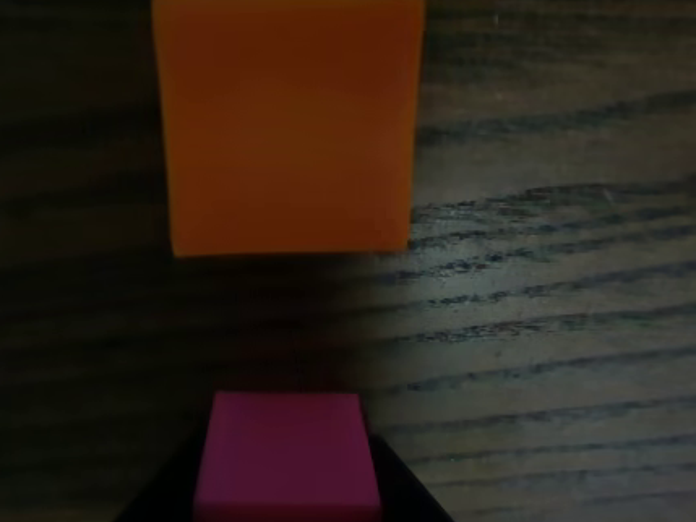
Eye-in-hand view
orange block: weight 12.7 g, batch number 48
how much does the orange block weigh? 12.7 g
In three-dimensional space, how far apart are the spot at (393,318) and the orange cube at (289,124) in cm? Tell me briefly. Best guess: 4.8 cm.
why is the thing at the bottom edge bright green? it's not green, it's magenta
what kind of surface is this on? a dark wood-grain surface
closer one? the spot at (273,397) / the orange cube at (289,124)
Tell me briefly. The orange cube at (289,124) is closer to the camera.
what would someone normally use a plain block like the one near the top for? it's normally used for stacking or building.
